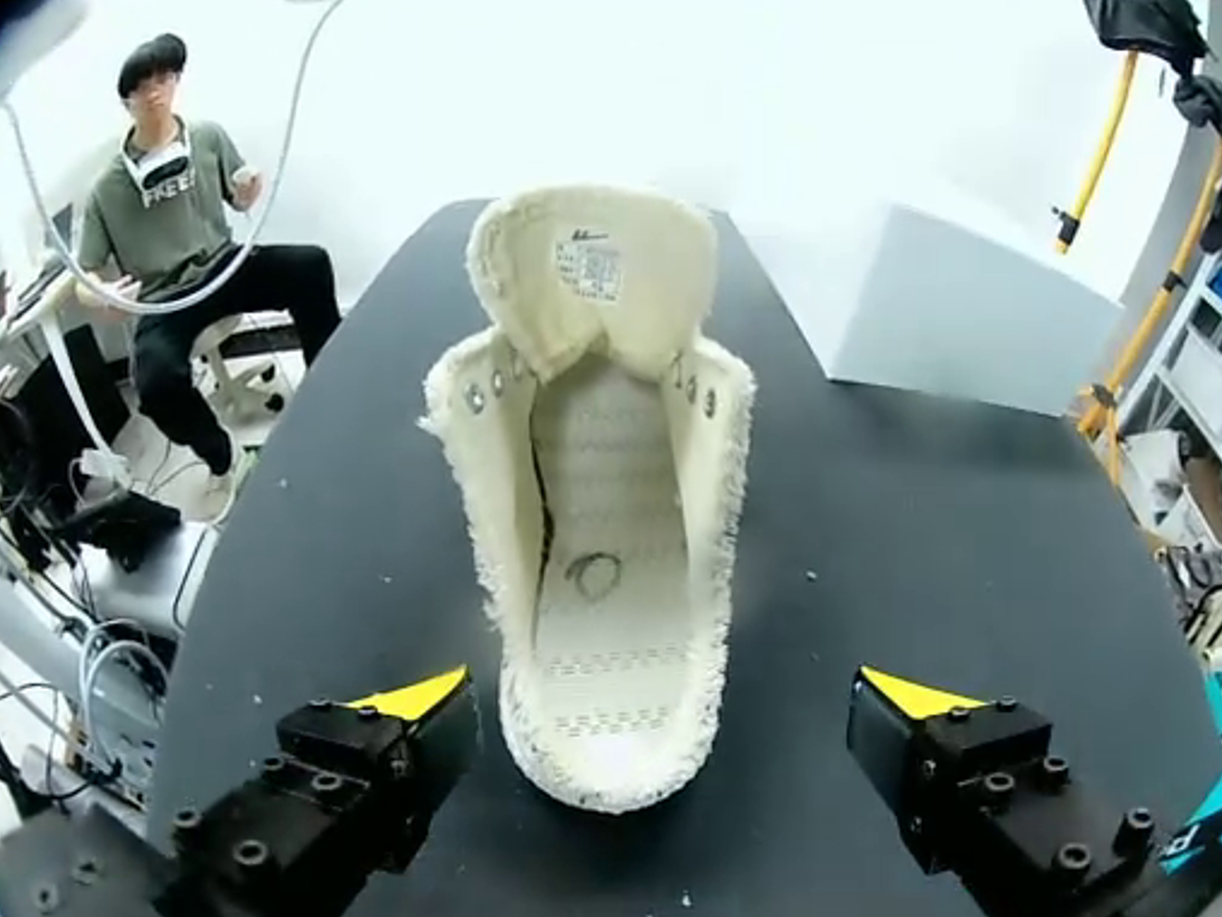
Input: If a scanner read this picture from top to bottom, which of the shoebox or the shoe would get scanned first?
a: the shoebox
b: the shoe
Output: a
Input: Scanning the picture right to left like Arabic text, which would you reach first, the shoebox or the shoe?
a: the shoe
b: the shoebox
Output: b
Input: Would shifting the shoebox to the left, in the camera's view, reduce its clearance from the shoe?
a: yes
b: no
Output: a
